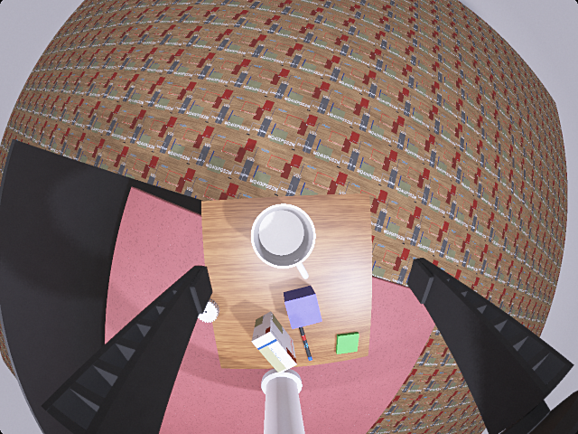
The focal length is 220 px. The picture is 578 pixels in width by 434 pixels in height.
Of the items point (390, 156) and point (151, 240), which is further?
point (390, 156)

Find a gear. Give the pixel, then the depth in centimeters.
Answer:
(209, 312), 38.9 centimeters

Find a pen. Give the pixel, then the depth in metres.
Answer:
[305, 344], 0.409 metres

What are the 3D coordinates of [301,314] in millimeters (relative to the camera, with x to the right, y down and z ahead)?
(21, 169, 363)

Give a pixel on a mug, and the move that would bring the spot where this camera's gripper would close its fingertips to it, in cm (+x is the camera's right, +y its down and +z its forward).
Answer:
(284, 237), offset (-2.1, 1.0, 31.9)

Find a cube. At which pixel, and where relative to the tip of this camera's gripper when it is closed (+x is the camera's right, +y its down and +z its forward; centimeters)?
(302, 306), offset (1.1, 12.7, 26.6)

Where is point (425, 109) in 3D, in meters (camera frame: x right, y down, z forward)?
(1.101, -0.861, 1.421)

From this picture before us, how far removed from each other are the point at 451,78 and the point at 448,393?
320.1 cm

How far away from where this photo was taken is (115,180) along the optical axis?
17.98 inches

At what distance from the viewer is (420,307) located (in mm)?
435

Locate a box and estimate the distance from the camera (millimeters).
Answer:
[274,343], 324 millimeters

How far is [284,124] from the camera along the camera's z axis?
134.7cm

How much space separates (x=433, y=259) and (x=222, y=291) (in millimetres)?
1550

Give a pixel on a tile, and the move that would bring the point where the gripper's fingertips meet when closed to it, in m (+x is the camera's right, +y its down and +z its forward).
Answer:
[347, 343], offset (0.113, 0.240, 0.316)

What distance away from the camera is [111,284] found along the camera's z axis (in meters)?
0.39

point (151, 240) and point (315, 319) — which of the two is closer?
point (315, 319)

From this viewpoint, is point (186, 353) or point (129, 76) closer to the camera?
point (186, 353)

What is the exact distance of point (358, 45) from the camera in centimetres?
140.2

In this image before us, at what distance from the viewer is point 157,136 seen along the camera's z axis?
50.92 inches

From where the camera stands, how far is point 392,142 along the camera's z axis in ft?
4.56

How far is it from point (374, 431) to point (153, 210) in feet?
8.34

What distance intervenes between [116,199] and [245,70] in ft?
4.36

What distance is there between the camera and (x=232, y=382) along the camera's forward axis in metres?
0.41
